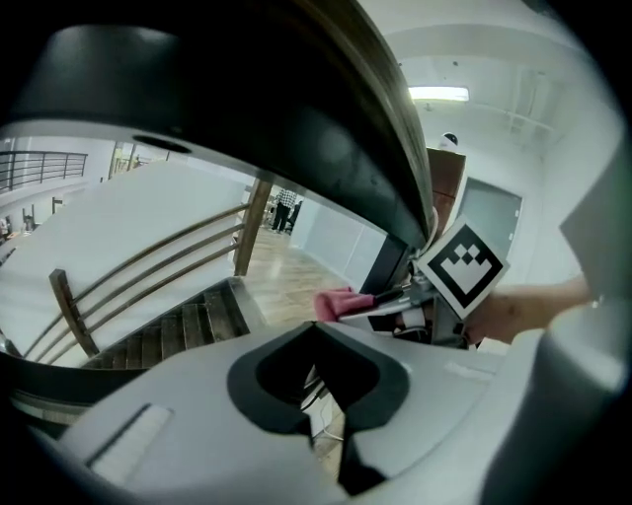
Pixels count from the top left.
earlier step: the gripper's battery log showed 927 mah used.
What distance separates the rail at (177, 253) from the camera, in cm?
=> 104 cm
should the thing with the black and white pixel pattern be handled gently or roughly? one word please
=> gently
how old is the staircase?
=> can't tell from the photo
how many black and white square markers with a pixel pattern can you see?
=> there is one marker like that.
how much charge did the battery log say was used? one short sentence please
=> the log said 927 mah was used.
